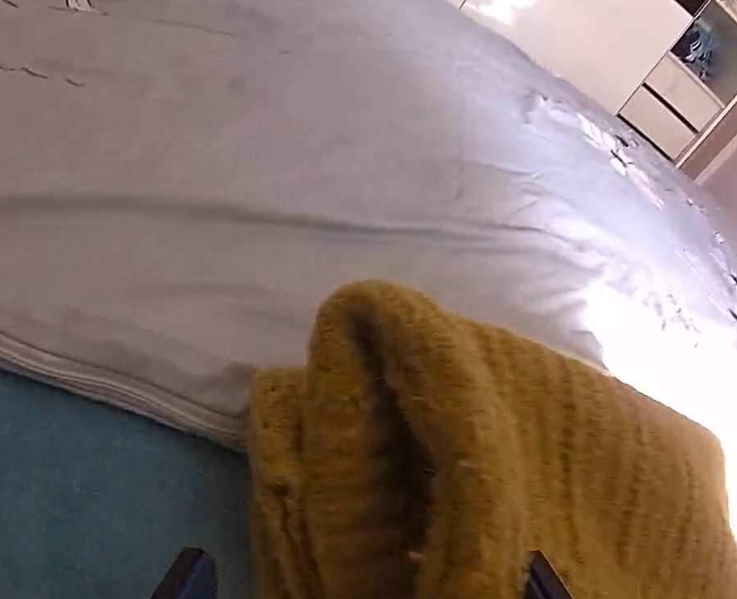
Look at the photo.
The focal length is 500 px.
I want to know how far the spot at pixel x=129, y=507 is from the camera. Give it in inches. A rough figure will do.
about 5 in
distance from camera to the pale flowered duvet at x=185, y=133? Give it in inches. A rough figure will do.
about 10 in
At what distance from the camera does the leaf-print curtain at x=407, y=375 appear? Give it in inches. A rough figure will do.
not found
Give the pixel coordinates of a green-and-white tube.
no green-and-white tube in this image
Point to the mustard sweater, then give the depth in inches.
x=552, y=500, 5 in
How far does the spot at pixel x=65, y=206 lie from the point of view of this shot? Give it in inches. A rough figure will do.
about 7 in
